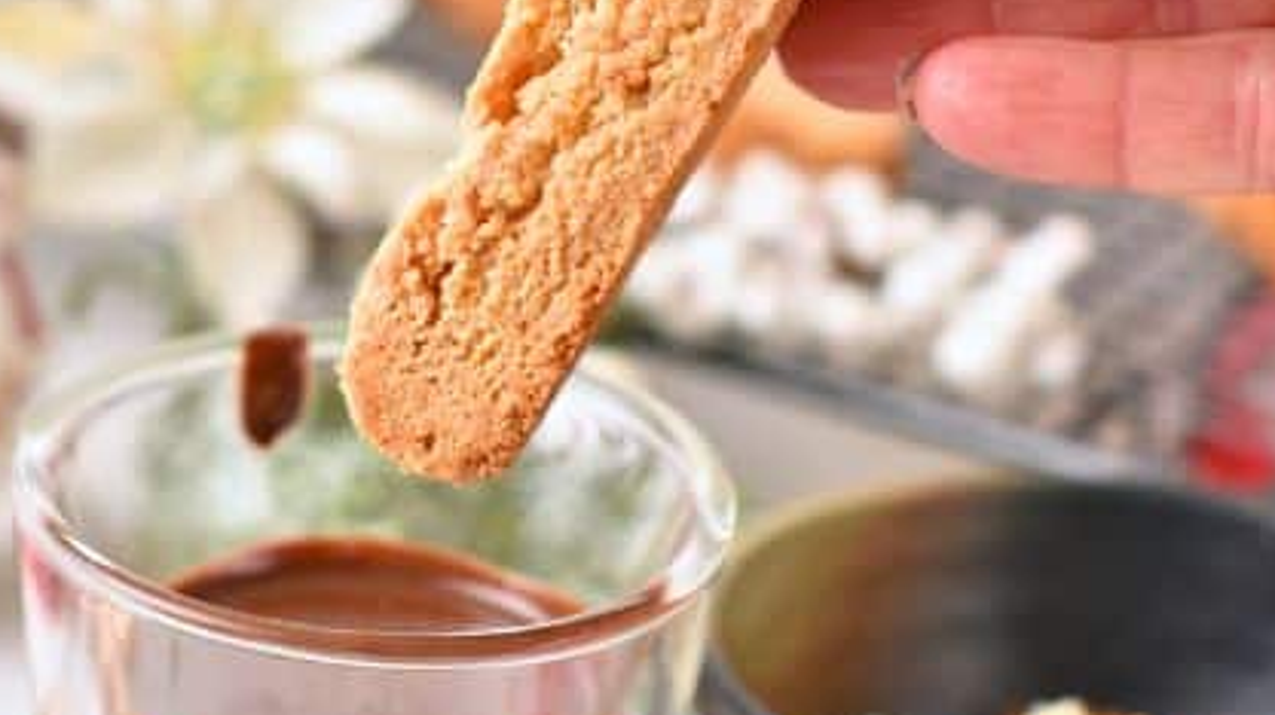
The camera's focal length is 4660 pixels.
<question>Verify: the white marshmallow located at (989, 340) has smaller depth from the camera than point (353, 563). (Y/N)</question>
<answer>N</answer>
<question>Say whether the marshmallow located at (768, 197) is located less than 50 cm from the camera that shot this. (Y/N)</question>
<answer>N</answer>
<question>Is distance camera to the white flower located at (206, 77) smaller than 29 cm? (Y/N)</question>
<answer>N</answer>
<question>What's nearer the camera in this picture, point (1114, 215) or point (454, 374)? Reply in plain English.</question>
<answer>The closer one is point (454, 374).</answer>
